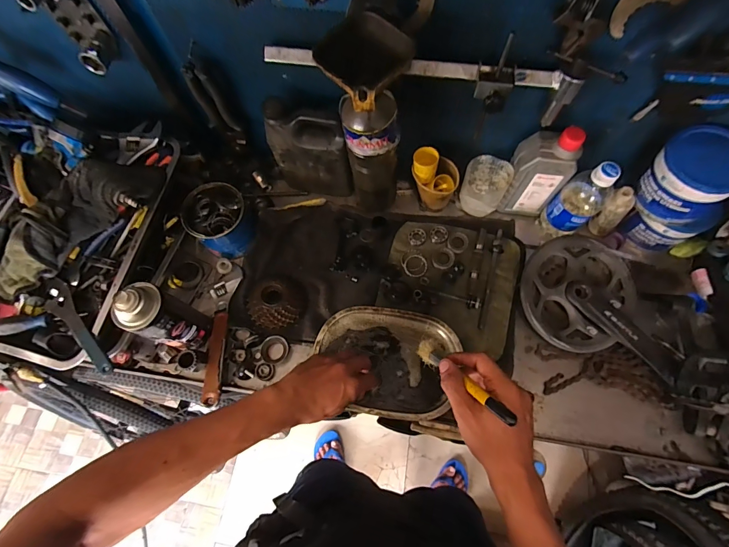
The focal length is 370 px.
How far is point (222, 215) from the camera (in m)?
0.582
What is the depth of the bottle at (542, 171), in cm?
58.0
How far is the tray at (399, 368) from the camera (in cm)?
55.5
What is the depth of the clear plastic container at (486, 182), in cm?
62.1
